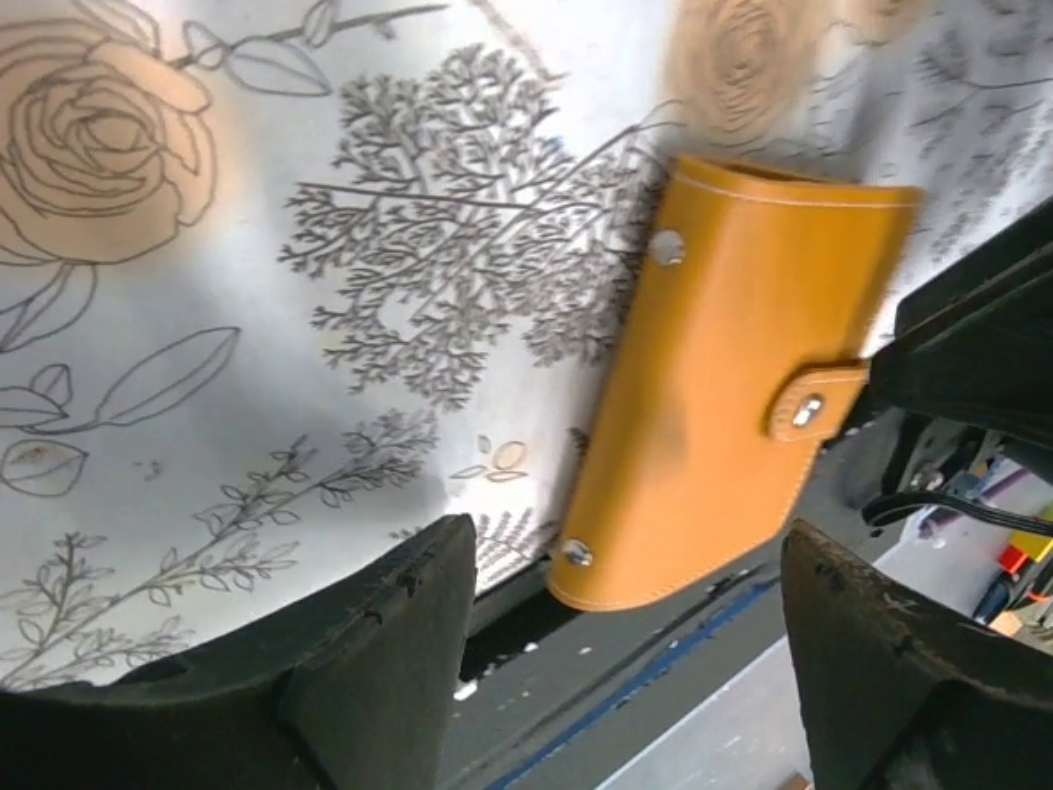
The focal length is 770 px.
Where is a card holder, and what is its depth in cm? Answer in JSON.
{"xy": [737, 378], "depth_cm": 16.2}
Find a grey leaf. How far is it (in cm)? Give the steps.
Position in the image: (166, 378)
Endpoints: (98, 423), (237, 330)
Size in pixels = √((237 - 98)² + (423 - 330)²) = 167 px
Physical size ≈ 2.1 cm
Distance from the camera = focal length · physical size / size in pixels = 770 · 2.1 / 167 = 9.7 cm
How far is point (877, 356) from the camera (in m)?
0.182
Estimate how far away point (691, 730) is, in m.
0.340
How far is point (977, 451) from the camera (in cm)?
35.3
